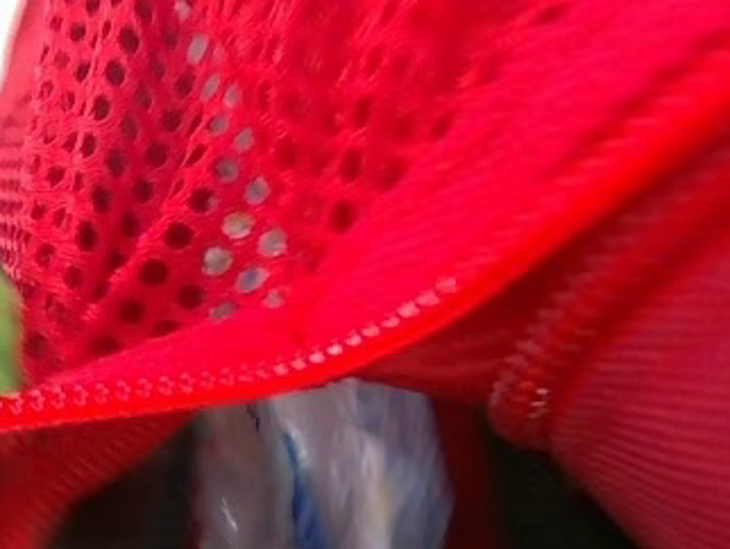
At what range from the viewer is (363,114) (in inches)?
3.08

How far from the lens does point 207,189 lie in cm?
9.0

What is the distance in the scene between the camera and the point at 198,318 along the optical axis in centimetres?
8.6

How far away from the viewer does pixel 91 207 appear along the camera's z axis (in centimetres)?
9.4

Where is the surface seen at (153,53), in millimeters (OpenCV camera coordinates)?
(-24, -25, 100)

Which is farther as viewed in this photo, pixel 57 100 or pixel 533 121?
pixel 57 100

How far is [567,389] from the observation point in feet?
0.205

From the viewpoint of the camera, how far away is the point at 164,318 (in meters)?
0.088

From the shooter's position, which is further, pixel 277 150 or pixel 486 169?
pixel 277 150

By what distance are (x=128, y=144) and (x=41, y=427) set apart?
4.3cm

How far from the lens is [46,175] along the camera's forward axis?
0.317 ft

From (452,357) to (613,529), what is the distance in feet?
0.056

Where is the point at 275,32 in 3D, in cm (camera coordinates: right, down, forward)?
(-0.9, -2.4, 9.0)

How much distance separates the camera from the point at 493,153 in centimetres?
6.3

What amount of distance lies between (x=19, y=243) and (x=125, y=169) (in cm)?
1.4

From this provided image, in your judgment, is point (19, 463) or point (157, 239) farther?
point (157, 239)

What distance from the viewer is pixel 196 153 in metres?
0.092

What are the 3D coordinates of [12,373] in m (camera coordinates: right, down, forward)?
(-0.036, 0.010, 0.087)
